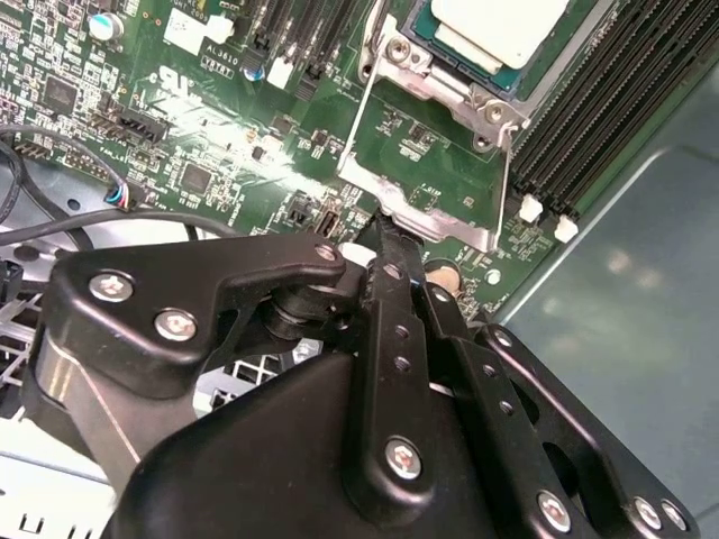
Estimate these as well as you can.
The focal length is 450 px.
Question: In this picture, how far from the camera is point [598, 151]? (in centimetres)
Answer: 19.1

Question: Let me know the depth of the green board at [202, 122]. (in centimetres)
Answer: 18.1

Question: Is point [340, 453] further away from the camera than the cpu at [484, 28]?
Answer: No.

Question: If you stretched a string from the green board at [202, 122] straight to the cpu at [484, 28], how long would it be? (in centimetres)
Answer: 11.4

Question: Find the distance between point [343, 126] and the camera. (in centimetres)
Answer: 18.3

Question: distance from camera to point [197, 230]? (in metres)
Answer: 0.218

